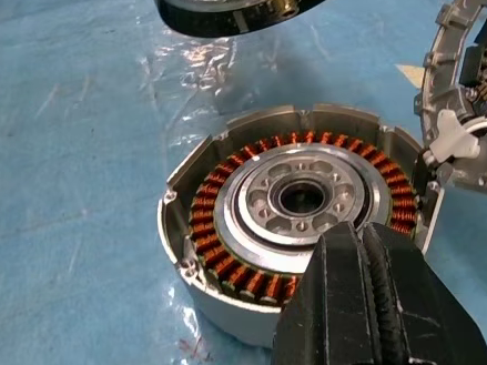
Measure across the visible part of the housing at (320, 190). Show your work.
True size ≈ 9.5 cm
Opposite edges: (181, 276), (409, 136)
Apparent size = √((409 - 181)² + (276 - 136)²) = 268 px
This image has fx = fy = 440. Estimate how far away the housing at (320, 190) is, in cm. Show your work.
Depth = focal length × true size / apparent size = 440 × 9.5 / 268 = 15.6 cm
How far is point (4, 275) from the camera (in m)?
0.171
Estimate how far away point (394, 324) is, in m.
0.065
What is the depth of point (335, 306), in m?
0.067
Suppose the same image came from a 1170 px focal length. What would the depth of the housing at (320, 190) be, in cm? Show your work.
Depth = focal length × true size / apparent size = 1170 × 9.5 / 268 = 41.5 cm
